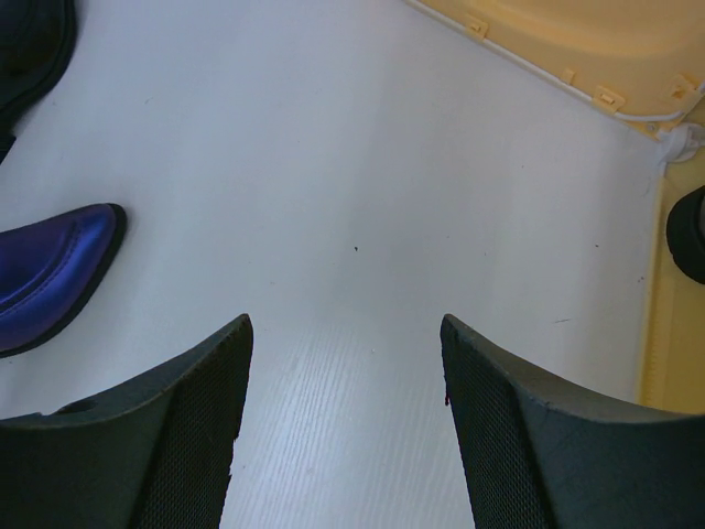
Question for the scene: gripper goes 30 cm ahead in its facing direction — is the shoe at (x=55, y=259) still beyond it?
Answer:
No
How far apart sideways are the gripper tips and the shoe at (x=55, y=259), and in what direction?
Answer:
26.1 cm to the left
